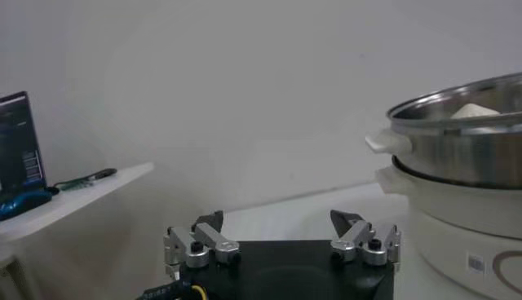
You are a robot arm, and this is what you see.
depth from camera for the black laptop around 66.8 centimetres
